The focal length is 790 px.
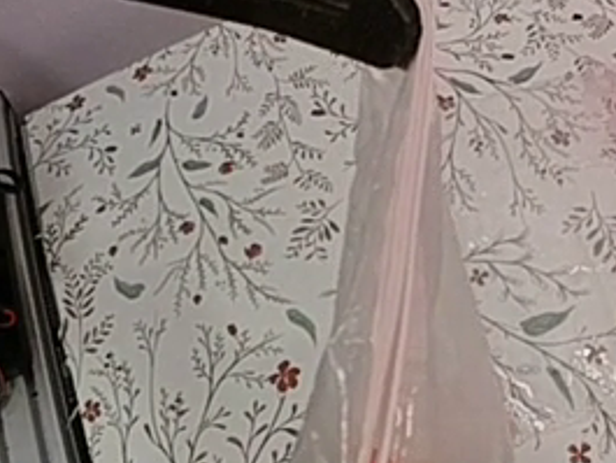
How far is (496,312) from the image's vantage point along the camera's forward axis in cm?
46.4

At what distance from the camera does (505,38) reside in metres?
0.604

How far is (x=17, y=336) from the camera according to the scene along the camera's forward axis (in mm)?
530

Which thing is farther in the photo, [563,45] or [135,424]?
[563,45]

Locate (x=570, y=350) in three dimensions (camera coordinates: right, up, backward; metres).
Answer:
(0.152, -0.066, -0.439)

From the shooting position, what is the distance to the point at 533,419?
42.0cm

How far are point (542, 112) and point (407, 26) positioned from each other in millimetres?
417

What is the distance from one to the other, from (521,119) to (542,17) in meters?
0.119

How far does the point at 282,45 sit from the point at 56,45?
0.746 feet

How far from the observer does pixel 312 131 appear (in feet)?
1.917

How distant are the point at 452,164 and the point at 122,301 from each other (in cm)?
24.4

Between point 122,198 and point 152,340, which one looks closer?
point 152,340

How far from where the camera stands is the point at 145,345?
0.505 meters

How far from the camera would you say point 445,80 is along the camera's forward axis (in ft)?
1.928

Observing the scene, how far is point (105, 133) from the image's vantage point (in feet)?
2.090

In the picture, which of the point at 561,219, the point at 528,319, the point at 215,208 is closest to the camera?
the point at 528,319

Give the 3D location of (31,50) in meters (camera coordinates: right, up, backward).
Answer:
(-0.259, 0.176, -0.711)

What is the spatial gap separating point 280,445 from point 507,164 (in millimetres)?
243

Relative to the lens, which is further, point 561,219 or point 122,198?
point 122,198

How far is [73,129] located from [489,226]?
0.358 meters

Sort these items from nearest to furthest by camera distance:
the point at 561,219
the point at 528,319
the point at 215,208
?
the point at 528,319 < the point at 561,219 < the point at 215,208

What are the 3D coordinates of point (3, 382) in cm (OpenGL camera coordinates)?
(-20.8, -9.8, -50.6)

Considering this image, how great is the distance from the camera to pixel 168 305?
519 millimetres
